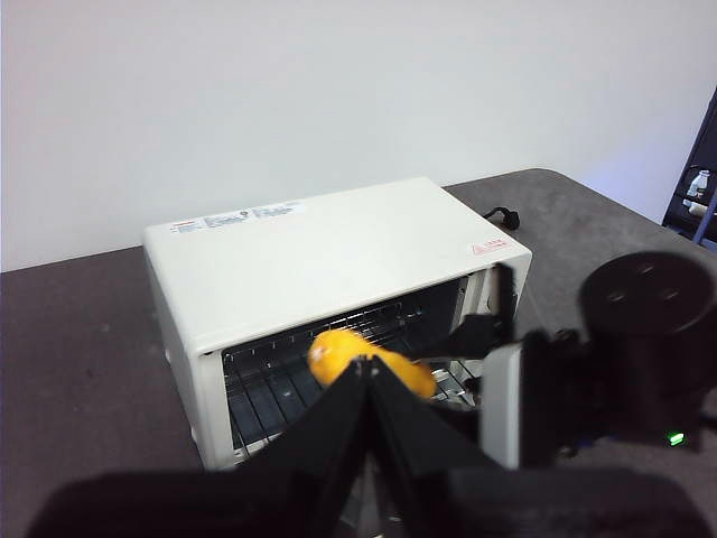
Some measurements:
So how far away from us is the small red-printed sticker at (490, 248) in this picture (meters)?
0.534 meters
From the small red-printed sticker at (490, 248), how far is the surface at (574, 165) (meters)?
0.870 meters
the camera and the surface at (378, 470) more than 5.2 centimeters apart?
yes
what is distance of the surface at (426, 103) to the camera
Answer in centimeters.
97.0 centimeters
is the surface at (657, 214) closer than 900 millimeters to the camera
no
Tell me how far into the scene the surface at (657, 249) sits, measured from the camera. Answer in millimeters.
939 millimeters
